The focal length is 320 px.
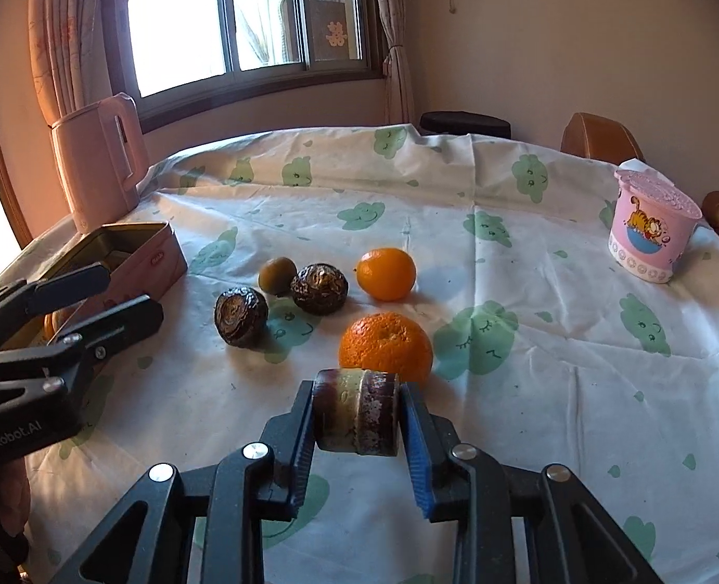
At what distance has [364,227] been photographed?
29.4 cm

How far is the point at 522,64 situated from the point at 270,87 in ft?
5.546

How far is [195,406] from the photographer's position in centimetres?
15.4

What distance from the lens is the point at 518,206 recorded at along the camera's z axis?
1.018 ft

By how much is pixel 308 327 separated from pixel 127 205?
46.4cm

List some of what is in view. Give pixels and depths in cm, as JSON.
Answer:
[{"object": "large orange", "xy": [386, 347], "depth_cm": 14.0}]

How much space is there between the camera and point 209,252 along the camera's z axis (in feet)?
0.916

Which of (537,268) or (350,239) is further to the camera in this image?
(350,239)

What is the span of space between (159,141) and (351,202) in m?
1.148

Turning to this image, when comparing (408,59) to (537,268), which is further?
(408,59)

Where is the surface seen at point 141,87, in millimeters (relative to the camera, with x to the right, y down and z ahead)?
(-883, -857, 877)

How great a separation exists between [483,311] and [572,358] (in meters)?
0.066

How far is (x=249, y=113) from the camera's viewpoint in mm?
1293

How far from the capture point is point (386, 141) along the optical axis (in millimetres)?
369

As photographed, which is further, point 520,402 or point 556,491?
point 520,402

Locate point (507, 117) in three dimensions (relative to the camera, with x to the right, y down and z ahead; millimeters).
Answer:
(1075, -1286, 1898)

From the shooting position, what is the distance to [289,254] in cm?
26.1

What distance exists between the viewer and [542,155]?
1.032ft
